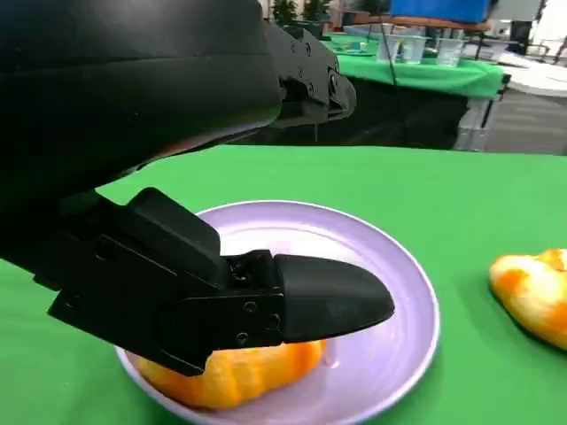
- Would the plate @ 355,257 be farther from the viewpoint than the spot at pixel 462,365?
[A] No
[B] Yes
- [B]
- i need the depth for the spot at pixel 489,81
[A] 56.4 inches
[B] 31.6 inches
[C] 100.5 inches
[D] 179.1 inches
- [B]
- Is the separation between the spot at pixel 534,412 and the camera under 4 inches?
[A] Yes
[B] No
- [B]
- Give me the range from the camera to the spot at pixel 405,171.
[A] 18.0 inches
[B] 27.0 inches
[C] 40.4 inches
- [A]
